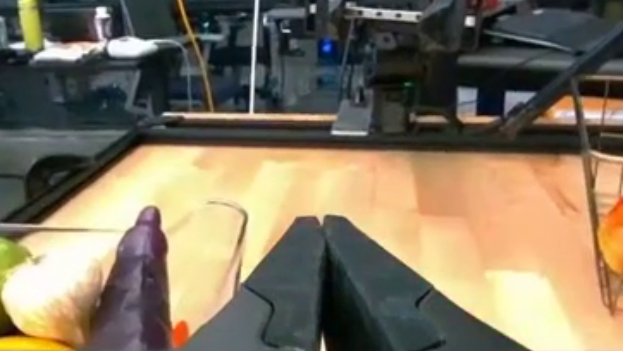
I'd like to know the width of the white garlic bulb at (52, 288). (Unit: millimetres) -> That'd be about 45 millimetres.
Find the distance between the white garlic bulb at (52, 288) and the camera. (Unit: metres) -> It's roughly 0.267 metres from the lens.
